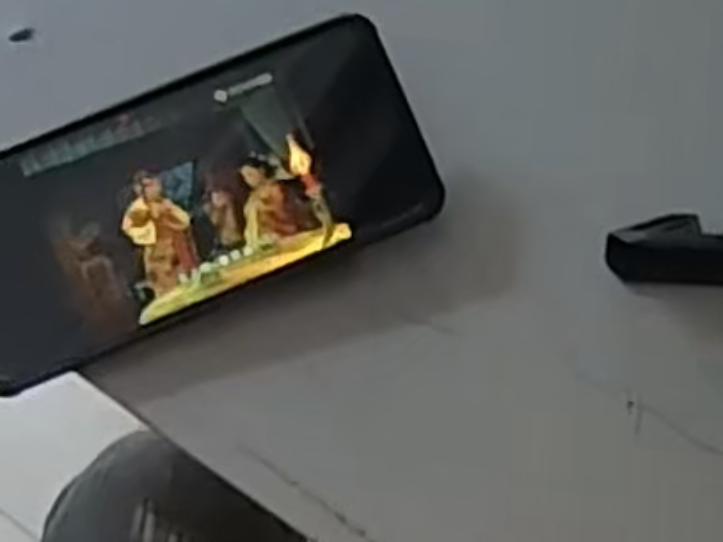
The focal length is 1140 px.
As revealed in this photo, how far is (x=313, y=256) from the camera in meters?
0.413

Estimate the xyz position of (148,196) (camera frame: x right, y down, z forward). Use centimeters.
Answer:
(-7.4, -2.7, 41.2)

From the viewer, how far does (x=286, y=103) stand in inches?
16.18

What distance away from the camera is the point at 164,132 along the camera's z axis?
1.358 feet

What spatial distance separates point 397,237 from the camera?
1.357 ft

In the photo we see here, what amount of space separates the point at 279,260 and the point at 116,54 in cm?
12.4

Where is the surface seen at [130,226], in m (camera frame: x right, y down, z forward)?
(-0.079, -0.016, 0.412)

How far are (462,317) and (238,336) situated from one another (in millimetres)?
79

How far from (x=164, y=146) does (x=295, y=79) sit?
0.169 feet

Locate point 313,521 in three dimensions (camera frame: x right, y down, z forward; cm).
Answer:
(-1.5, 8.1, 38.8)

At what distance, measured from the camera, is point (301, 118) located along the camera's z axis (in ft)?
1.347

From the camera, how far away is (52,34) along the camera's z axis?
1.566 ft

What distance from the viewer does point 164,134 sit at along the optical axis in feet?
1.356

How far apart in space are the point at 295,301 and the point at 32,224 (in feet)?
0.309

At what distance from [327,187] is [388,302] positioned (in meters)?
0.047

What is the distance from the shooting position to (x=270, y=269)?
412 mm

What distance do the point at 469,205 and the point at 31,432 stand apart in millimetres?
740

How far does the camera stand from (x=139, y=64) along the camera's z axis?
18.54 inches
